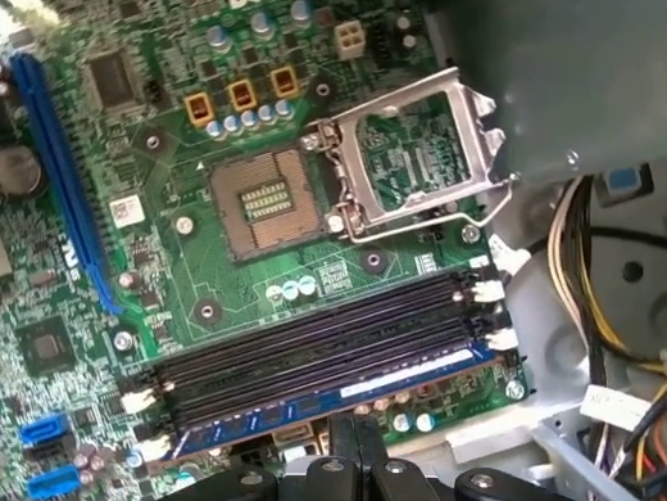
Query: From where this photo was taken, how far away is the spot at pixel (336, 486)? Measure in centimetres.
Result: 10.3 centimetres
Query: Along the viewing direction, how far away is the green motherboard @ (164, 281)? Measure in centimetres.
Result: 21.6 centimetres
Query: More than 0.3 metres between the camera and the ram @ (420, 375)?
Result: no
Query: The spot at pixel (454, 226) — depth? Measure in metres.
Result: 0.221 metres
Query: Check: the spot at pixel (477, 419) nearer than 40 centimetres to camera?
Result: yes
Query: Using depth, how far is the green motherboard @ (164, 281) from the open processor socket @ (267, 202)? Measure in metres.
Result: 0.056 metres
